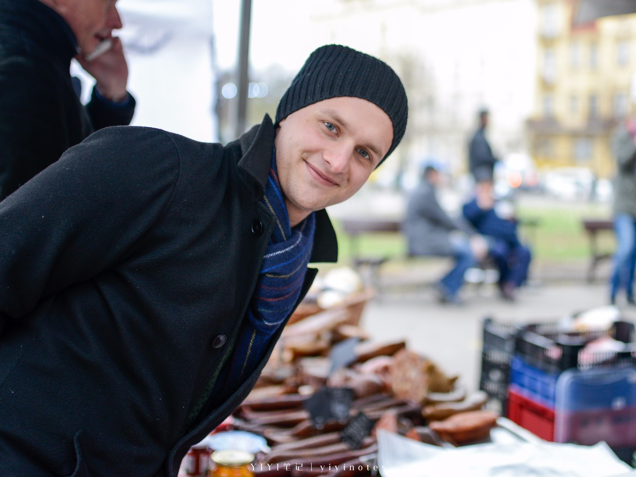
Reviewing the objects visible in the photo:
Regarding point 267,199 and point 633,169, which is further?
point 633,169

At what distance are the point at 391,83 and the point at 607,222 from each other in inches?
370

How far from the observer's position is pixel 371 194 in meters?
24.8

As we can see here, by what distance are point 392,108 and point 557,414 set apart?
2.13 m

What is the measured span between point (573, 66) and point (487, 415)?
44.1 m

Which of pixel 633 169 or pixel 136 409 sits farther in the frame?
pixel 633 169

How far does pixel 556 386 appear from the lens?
2.99 meters

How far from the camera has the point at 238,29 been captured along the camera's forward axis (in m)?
3.29

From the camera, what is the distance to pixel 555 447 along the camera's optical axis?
2218 mm

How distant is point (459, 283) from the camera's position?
25.5ft

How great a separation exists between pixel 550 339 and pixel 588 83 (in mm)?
43404

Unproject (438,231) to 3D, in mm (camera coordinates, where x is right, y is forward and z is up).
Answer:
(1481, 7636, 88)

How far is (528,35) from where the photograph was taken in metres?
41.0

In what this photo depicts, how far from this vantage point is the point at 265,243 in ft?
4.62

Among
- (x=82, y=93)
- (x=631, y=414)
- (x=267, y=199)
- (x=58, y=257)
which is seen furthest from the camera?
(x=631, y=414)

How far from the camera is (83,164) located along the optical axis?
1.21 metres

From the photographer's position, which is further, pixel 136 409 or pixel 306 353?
pixel 306 353

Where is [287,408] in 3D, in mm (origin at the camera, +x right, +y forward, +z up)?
(-135, 2752, -746)

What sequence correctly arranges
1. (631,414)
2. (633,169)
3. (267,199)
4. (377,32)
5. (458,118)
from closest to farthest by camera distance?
(267,199) < (631,414) < (633,169) < (377,32) < (458,118)

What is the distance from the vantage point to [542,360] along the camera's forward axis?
3132 millimetres

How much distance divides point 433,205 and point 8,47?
20.7 ft

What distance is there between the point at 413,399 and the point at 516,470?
796mm

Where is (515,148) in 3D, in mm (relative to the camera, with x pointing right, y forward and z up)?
(11998, 37813, 5475)
